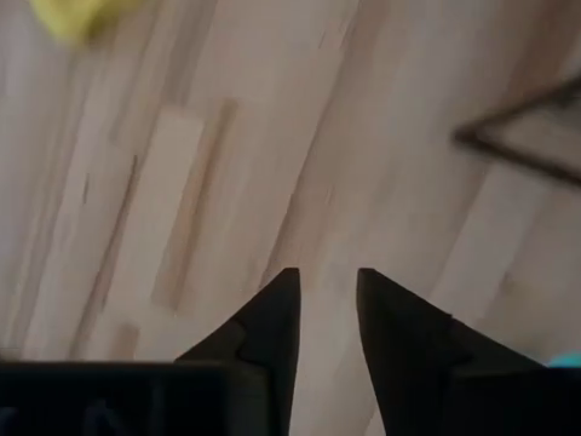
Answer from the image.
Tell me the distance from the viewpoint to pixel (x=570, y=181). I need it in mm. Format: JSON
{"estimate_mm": 285}
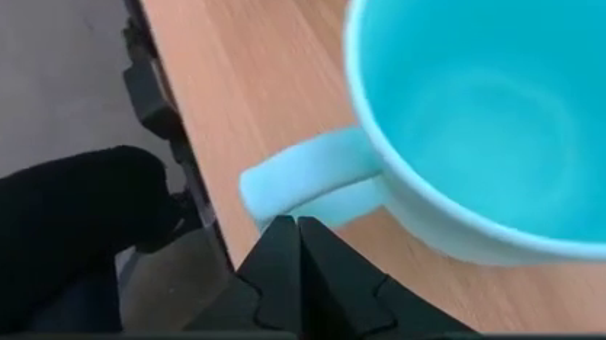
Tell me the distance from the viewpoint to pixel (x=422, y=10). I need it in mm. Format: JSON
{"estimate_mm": 138}
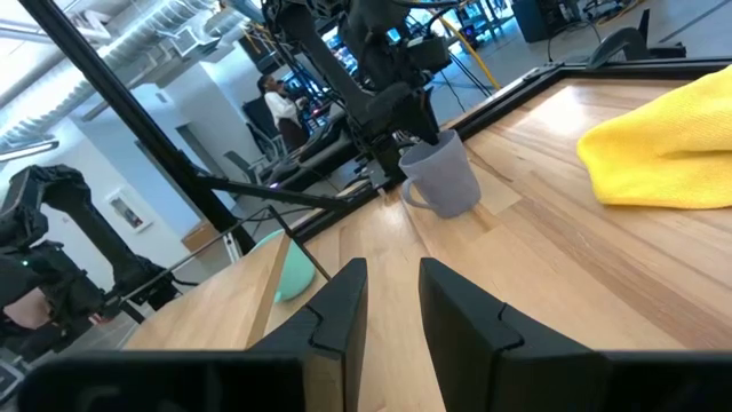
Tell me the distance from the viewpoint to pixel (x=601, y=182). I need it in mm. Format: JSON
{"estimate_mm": 358}
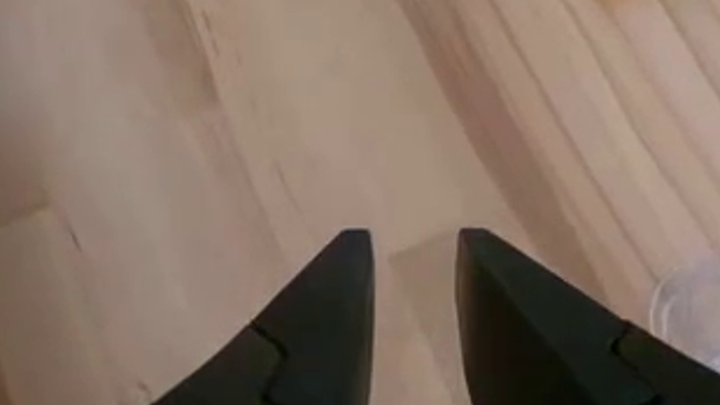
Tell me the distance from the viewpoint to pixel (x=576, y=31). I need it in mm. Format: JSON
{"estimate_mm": 418}
